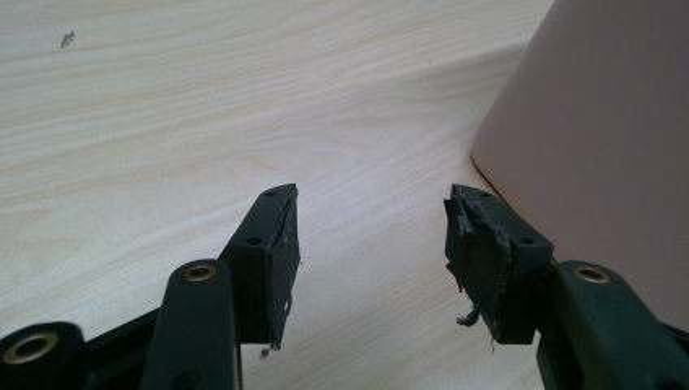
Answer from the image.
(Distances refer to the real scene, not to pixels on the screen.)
How far does the spot at pixel (132, 275) sit from the spot at pixel (582, 239)?
18.9 centimeters.
8 centimeters: is the spot at pixel (499, 111) farther than that from the camera? (Y/N)
Y.
At what distance from the camera does the spot at pixel (493, 145) appear?
17.7 centimeters.
Estimate the distance that separates the spot at pixel (320, 316) and the spot at pixel (205, 234).
6.2 centimeters.
How far are the spot at pixel (647, 96) and the spot at pixel (499, 111) from each other?
6.0 centimeters.
How far from the camera would you say the spot at pixel (132, 275) is?
14.1 centimeters.
